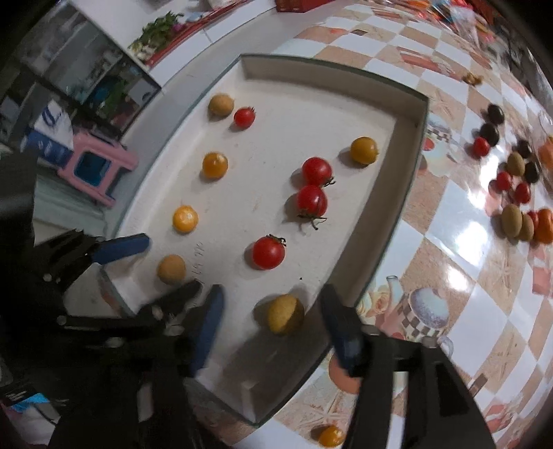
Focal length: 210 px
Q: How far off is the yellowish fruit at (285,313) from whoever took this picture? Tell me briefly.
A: Relative to the camera, the yellowish fruit at (285,313) sits at a depth of 12.6 cm.
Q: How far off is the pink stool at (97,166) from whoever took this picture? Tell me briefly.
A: Relative to the camera, the pink stool at (97,166) sits at a depth of 96.5 cm.
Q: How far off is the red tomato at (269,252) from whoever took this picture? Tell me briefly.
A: Relative to the camera, the red tomato at (269,252) sits at a depth of 13.8 cm.
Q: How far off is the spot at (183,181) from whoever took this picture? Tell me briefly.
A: Relative to the camera, the spot at (183,181) sits at a depth of 19.7 cm.
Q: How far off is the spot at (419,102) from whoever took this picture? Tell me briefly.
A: Relative to the camera, the spot at (419,102) sits at a depth of 12.3 cm.
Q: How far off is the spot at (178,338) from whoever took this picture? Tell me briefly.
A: Relative to the camera, the spot at (178,338) sits at a depth of 7.4 cm.
